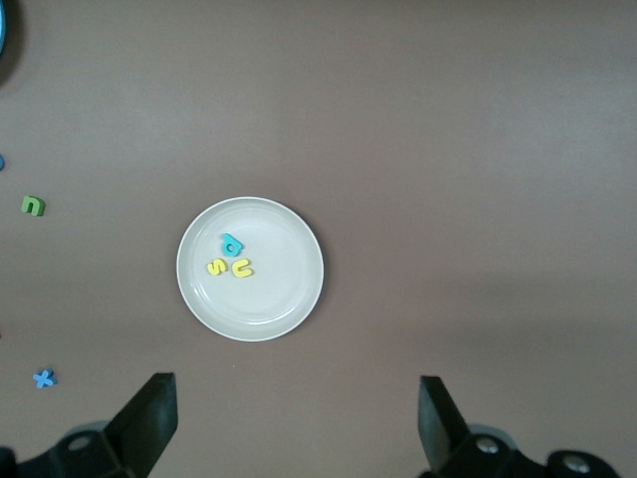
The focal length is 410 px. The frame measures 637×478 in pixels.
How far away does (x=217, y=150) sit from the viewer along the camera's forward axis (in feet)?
1.837

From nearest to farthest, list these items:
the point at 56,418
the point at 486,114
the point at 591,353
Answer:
1. the point at 486,114
2. the point at 591,353
3. the point at 56,418

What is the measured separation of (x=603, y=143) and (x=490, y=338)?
1.001 ft

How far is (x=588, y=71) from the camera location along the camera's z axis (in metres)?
0.525

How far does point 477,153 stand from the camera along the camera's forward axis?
0.546m

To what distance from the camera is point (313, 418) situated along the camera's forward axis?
1.990 ft

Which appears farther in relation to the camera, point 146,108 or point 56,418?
point 56,418

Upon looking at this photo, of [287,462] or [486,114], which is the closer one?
[486,114]

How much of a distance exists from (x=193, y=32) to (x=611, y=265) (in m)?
0.651

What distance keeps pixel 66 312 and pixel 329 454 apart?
43.7 cm

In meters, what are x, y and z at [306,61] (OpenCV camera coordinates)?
(-0.016, -0.234, 0.539)

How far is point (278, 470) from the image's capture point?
62.0 cm

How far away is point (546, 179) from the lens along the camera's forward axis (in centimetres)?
54.6

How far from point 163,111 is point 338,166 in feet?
0.810

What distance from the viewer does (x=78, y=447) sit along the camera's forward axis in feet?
0.342

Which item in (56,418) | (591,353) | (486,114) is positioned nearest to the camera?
(486,114)

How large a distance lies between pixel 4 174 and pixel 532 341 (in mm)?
776

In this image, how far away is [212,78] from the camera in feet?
1.795

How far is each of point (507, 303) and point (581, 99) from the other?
0.291m

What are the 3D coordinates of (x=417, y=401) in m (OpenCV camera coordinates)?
(0.143, 0.237, 0.595)

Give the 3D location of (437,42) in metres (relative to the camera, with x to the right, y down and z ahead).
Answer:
(0.155, -0.258, 0.529)

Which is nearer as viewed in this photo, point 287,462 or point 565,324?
point 565,324

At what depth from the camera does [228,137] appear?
55.7cm
